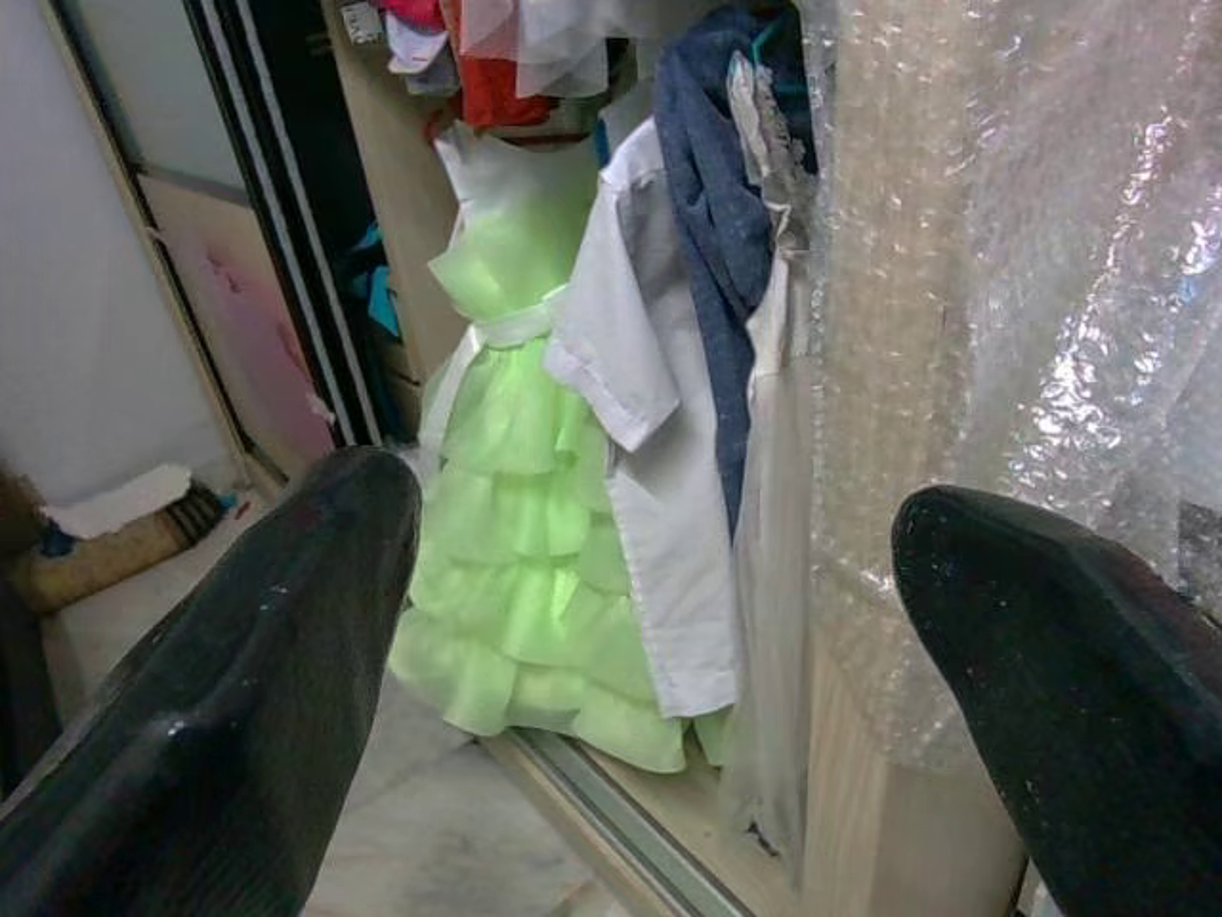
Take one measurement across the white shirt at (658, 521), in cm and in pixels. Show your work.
True span ≈ 42.4 cm
Opposite edges: (593, 210), (699, 713)
Span in the image = sqrt((699 - 593)^2 + (713 - 210)^2) = 514 px
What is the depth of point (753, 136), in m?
0.521
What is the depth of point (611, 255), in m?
0.557
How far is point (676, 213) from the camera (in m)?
0.547
